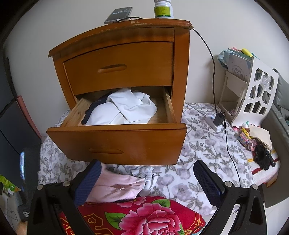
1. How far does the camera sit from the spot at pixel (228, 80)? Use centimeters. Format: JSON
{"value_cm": 57.8}
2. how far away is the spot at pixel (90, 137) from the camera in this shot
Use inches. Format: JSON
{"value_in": 9.2}
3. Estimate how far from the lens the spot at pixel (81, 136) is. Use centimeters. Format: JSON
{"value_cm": 23.2}
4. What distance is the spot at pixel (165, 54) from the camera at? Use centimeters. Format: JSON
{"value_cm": 27.4}
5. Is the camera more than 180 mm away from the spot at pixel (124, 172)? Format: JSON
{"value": true}
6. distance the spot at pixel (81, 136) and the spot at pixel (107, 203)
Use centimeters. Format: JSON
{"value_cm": 17.6}
